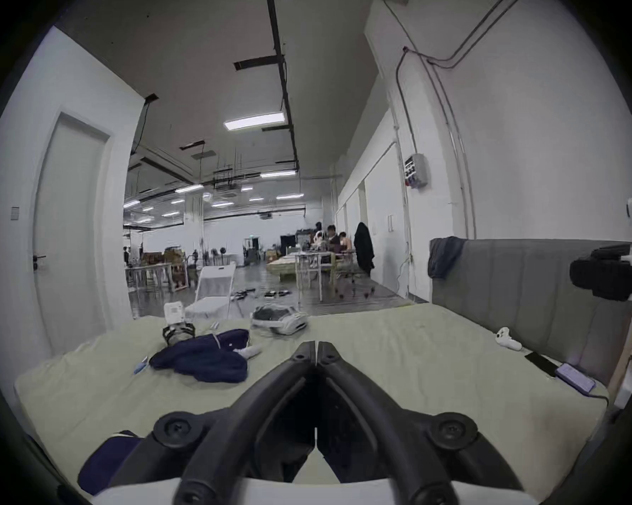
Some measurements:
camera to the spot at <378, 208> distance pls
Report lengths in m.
About 3.775 meters from the camera.
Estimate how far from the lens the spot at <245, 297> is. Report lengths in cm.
Approximately 358.8 centimeters.
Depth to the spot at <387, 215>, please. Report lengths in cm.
Around 336.0 centimeters.
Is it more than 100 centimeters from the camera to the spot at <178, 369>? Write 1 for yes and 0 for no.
0
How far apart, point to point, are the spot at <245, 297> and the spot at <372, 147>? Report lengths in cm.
roughly 389.7 centimeters
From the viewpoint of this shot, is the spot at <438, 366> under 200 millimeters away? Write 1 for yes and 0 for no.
0
